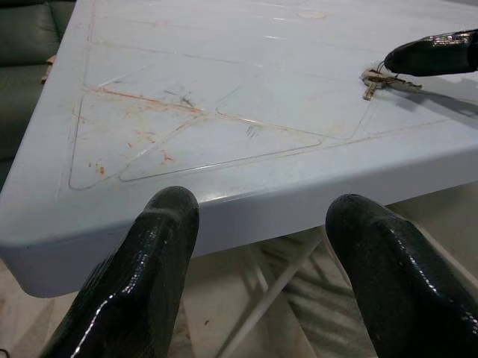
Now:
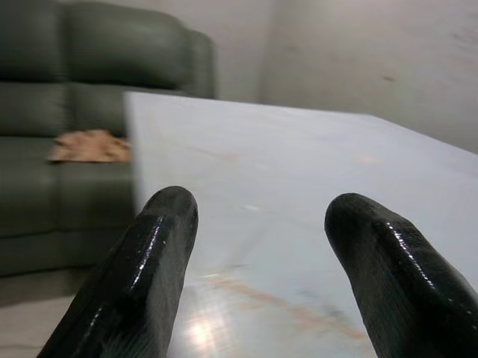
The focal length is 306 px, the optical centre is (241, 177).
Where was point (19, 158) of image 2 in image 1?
[13, 82]
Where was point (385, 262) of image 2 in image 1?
on the gripper
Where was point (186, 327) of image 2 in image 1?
[51, 111]
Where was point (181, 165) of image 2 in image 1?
[106, 31]
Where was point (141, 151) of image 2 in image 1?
[71, 26]
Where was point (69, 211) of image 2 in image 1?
hidden
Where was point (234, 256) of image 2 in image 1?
[117, 77]
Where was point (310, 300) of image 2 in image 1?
[168, 95]
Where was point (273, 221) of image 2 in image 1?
[171, 57]
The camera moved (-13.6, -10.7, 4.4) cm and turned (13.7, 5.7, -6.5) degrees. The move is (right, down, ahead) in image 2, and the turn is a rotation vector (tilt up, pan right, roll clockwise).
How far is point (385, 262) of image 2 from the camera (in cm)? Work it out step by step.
Same point in image 1: it moves with the camera, so can't triangulate
Depth ≈ 6.9 cm
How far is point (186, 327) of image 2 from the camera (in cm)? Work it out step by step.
Same point in image 1: (51, 111)
Lens distortion: small
Without the rotation = (51, 111) rotated by (-13.7, -5.7, 6.5) degrees = (18, 160)
Parallax in x = 18 − 186 = -168 px
Pixels from centre = 18 − 241 = -223 px
Depth = (focal length × move right − pixels from centre × move ahead) / parallax = (306 × (-13.6) − (-223) × 4.4) / (-168) = (-4161.6 − (-981.2)) / (-168) = -3180.4 / (-168) = 18.9 cm
